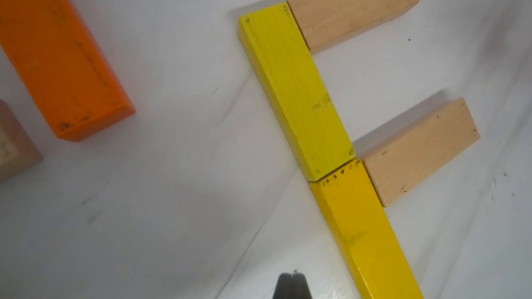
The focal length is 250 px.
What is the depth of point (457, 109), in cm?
16.0
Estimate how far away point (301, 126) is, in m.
0.13
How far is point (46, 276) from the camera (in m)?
0.10
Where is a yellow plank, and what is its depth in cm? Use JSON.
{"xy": [269, 33], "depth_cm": 12.7}
